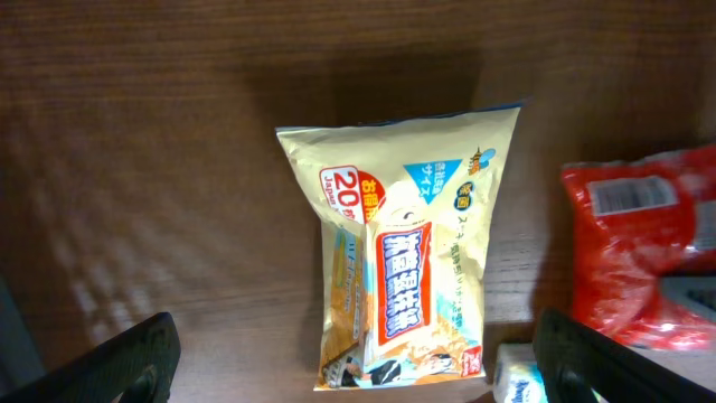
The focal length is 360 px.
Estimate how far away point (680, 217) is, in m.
0.214
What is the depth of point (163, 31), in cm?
21.5
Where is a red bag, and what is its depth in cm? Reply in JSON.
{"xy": [644, 200], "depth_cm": 21.7}
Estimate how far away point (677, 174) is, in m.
0.219
